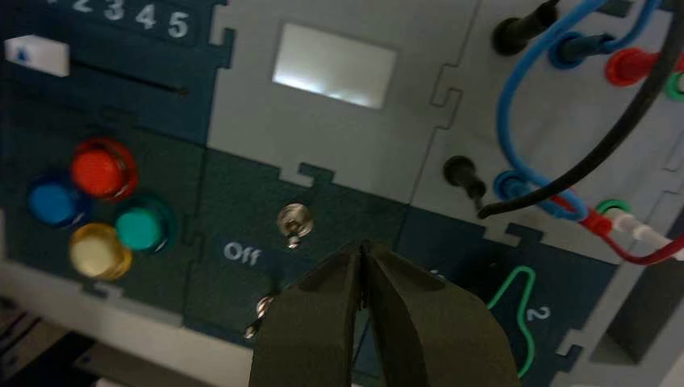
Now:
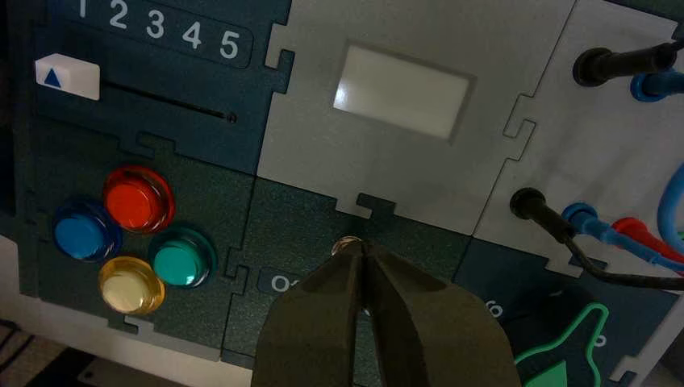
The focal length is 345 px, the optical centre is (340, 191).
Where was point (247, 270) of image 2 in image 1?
[202, 237]
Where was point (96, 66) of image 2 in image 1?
[66, 45]
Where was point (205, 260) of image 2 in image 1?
[164, 226]
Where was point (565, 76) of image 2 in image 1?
[485, 45]
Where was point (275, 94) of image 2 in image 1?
[220, 70]
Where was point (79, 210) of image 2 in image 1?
[51, 179]
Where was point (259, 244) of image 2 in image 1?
[212, 212]
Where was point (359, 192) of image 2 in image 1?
[300, 161]
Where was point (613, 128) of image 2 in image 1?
[536, 97]
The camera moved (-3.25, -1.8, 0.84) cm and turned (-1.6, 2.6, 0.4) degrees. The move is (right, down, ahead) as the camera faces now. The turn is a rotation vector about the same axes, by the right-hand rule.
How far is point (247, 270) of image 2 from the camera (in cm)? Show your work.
Match in image 1: (202, 237)
Lens distortion: small
Corrected for the turn = (202, 237) rotated by (1.6, -2.6, -0.4) degrees = (184, 229)
Shift in x = 184 − 247 = -63 px
Pixels from centre = 184 − 340 = -156 px
Depth = (focal length × move right − pixels from centre × move ahead) / shift = (345 × (-3.25) − (-156) × 0.84) / (-63) = (-1121.25 − (-131.04)) / (-63) = -990.21 / (-63) = 15.7 cm
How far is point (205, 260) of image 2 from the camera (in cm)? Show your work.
Match in image 1: (164, 226)
Lens distortion: small
Corrected for the turn = (164, 226) rotated by (1.6, -2.6, -0.4) degrees = (144, 218)
Shift in x = 144 − 205 = -61 px
Pixels from centre = 144 − 340 = -196 px
Depth = (focal length × move right − pixels from centre × move ahead) / shift = (345 × (-3.25) − (-196) × 0.84) / (-61) = (-1121.25 − (-164.64)) / (-61) = -956.61 / (-61) = 15.7 cm
